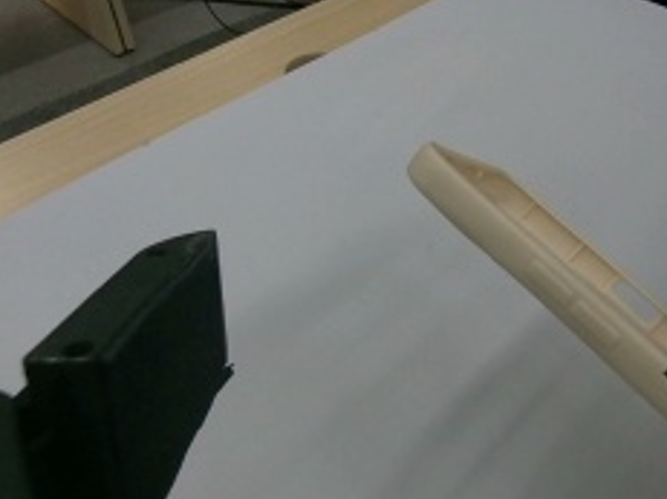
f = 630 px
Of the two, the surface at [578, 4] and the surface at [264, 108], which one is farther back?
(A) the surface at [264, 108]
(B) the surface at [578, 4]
B
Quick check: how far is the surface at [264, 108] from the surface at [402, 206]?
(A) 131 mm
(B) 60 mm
A
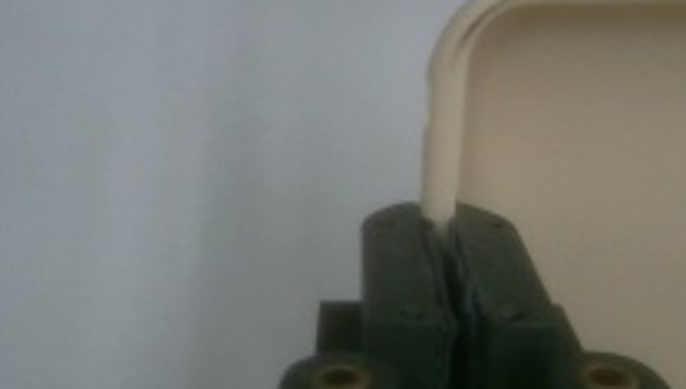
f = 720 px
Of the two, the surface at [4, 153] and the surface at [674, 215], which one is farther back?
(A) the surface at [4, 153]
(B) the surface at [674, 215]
A
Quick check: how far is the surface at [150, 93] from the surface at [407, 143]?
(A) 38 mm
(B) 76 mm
B
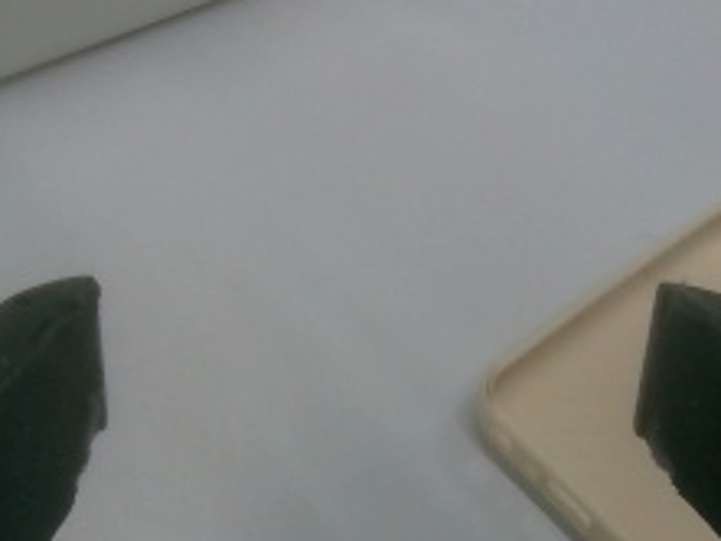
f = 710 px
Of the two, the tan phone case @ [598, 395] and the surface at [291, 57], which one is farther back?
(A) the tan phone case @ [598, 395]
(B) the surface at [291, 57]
B
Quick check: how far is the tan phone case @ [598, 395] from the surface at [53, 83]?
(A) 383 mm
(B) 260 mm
B
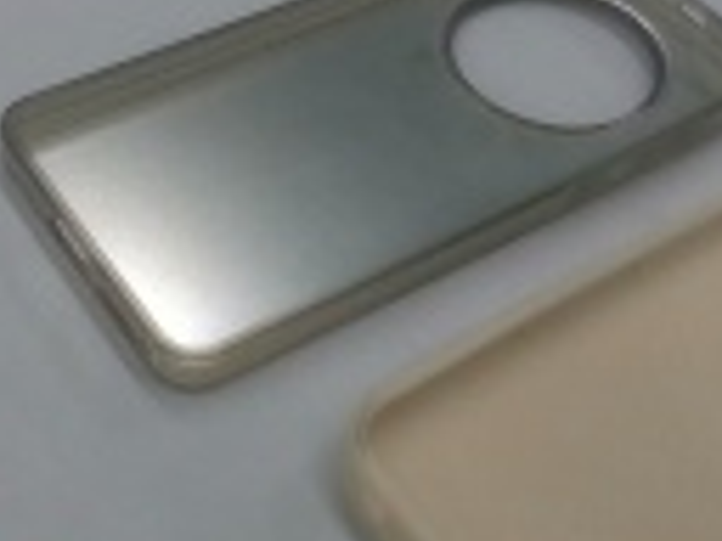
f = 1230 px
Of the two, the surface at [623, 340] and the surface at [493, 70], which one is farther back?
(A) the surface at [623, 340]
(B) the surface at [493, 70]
B
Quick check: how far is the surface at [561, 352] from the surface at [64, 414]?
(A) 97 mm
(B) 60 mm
A
